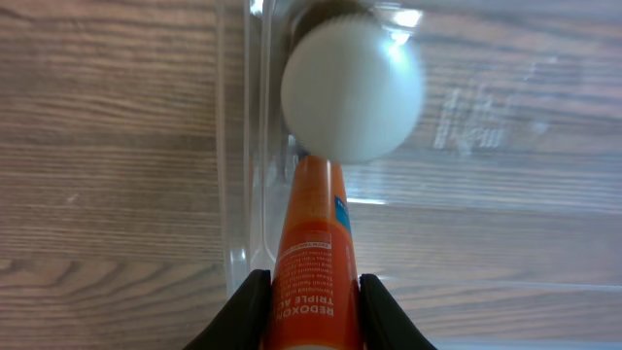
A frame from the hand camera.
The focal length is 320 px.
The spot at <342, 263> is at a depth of 92 mm.
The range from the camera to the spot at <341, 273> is 88 mm.
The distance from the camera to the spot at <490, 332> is 248 mm.
